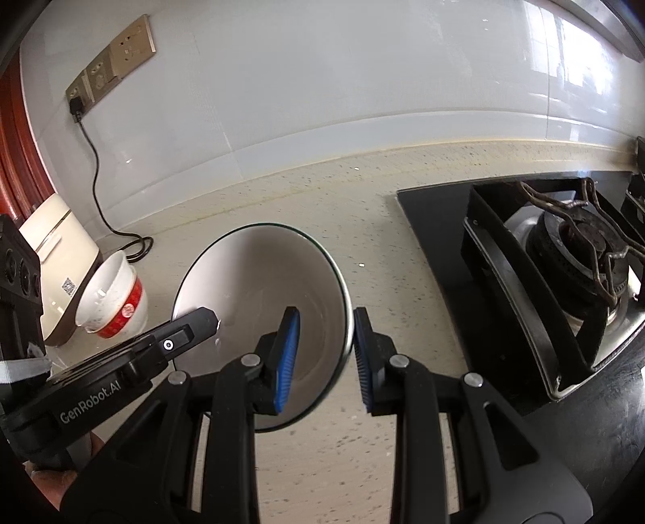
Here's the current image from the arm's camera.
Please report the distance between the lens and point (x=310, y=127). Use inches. 12.3 inches.
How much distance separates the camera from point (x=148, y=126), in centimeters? 28.5 centimeters.
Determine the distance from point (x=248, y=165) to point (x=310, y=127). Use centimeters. 10.9 centimeters.
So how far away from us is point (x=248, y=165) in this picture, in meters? 0.348 meters.
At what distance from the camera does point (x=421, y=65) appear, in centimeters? 24.5 centimeters.
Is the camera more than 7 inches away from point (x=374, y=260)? Yes.
